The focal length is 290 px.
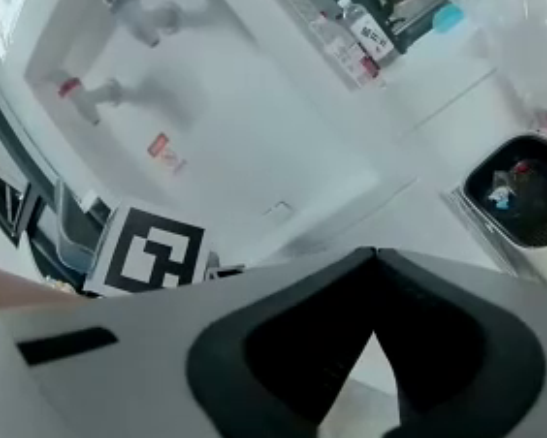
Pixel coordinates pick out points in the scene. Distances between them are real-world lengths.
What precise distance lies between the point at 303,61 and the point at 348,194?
0.434 ft

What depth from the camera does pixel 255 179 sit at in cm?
31.5

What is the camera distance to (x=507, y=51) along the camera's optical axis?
0.288 m

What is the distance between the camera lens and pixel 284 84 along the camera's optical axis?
0.793 ft

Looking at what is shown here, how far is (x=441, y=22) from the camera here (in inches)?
21.45

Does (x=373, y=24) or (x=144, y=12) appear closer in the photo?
(x=144, y=12)

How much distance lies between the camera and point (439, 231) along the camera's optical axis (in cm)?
31.9

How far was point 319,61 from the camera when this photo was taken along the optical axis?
20.1 centimetres

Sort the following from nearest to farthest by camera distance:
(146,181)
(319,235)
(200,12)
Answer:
(200,12), (319,235), (146,181)

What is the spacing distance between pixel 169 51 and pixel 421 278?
285 millimetres

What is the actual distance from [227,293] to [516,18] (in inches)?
17.95

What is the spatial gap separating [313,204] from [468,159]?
443 mm

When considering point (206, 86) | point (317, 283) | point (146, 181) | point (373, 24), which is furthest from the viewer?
point (373, 24)

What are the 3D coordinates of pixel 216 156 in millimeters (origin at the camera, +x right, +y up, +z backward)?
(-60, 62, -311)

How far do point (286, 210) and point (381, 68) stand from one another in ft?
1.705

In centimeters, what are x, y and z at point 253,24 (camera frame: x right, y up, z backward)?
(-2.5, 14.4, -19.7)

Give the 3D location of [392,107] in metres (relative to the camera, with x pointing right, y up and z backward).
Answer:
(0.238, 0.222, -0.536)

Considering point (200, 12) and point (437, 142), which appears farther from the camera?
point (437, 142)

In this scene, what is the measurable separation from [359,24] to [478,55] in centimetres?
30.0

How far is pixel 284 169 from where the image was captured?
298 millimetres

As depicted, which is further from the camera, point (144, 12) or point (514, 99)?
point (514, 99)

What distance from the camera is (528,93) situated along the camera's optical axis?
0.308 m

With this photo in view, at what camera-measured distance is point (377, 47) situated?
1.907 feet
